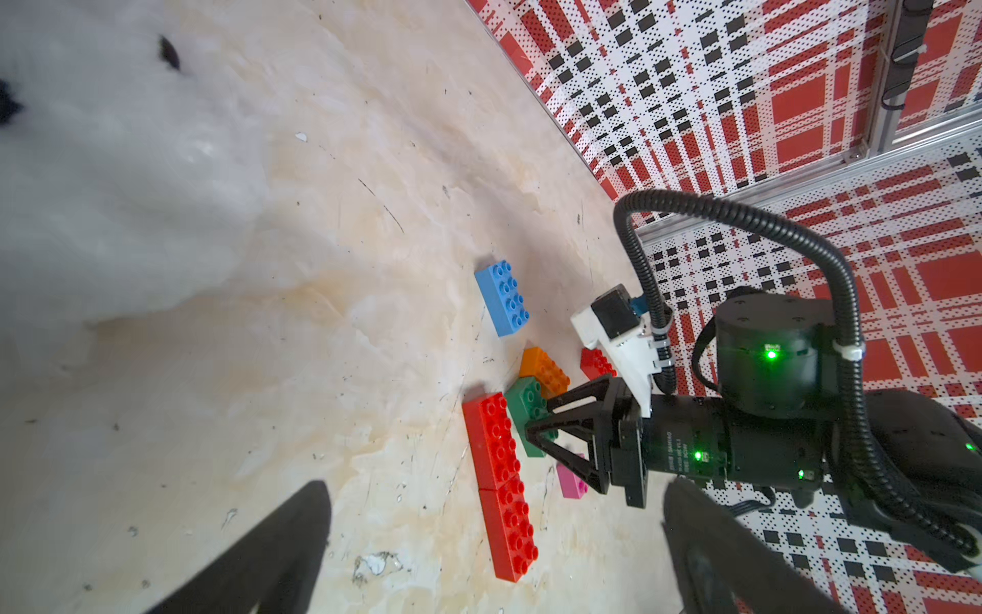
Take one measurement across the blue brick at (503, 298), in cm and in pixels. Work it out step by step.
Real span ~ 6.2 cm
Edges: (491, 266), (516, 331)
Span in pixels = sqrt((516 - 491)**2 + (331 - 266)**2) = 70 px
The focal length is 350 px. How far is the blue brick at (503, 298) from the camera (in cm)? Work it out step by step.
Depth = focal length * real span / span in pixels = 350 * 6.2 / 70 = 31.0 cm
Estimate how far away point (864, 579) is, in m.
0.545
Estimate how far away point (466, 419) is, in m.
0.278
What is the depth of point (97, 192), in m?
0.090
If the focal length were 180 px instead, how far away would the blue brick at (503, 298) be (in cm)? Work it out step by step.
Depth = focal length * real span / span in pixels = 180 * 6.2 / 70 = 15.9 cm
